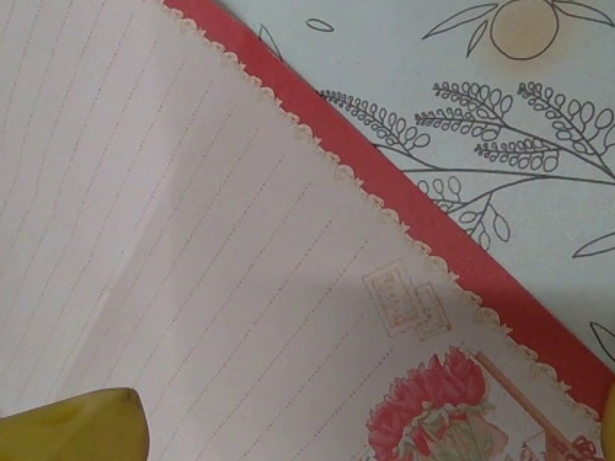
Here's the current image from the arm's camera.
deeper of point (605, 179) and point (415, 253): point (415, 253)
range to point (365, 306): 11.7 centimetres
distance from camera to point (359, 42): 11.1 centimetres
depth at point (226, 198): 13.7 centimetres
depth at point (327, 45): 11.5 centimetres
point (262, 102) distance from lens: 12.6 centimetres
